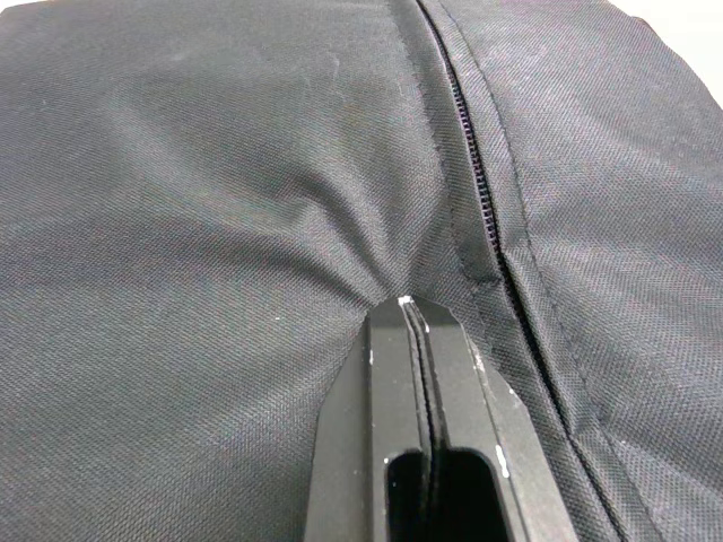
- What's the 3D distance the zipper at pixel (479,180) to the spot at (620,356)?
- 49 millimetres
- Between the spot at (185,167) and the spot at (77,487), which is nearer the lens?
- the spot at (77,487)
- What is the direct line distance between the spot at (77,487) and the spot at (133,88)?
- 114 millimetres
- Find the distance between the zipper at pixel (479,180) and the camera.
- 105 millimetres
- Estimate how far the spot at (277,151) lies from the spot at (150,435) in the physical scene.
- 75 millimetres
